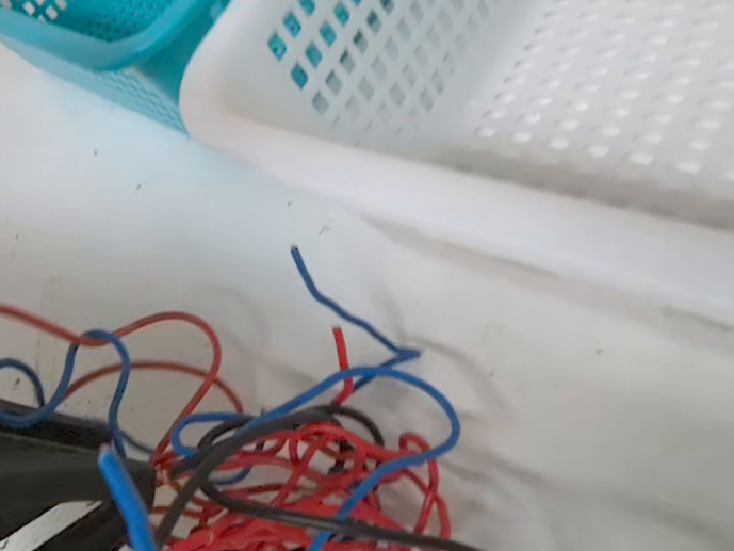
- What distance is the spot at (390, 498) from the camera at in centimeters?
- 24.7 cm
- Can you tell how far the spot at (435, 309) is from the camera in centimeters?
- 28.4 cm
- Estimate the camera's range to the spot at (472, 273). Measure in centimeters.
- 28.7 cm
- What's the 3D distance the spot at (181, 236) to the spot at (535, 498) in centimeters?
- 21.3 cm
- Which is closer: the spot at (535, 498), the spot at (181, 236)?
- The spot at (535, 498)
